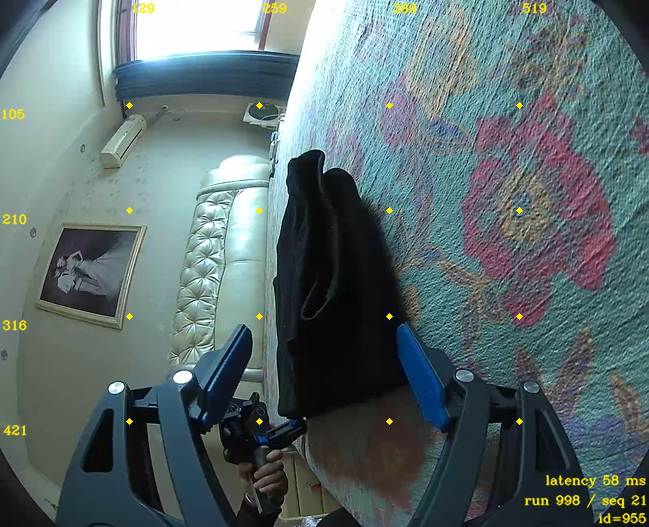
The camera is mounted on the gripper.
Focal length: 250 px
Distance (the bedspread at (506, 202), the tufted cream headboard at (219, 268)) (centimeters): 152.0
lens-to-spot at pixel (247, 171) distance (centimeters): 175.9
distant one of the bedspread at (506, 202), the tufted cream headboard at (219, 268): tufted cream headboard
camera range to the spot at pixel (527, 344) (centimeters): 6.1
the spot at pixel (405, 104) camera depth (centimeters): 14.0
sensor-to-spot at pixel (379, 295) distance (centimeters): 15.2
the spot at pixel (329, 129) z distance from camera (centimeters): 33.4
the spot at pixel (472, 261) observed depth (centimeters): 9.3
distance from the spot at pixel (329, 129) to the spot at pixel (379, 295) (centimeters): 28.5
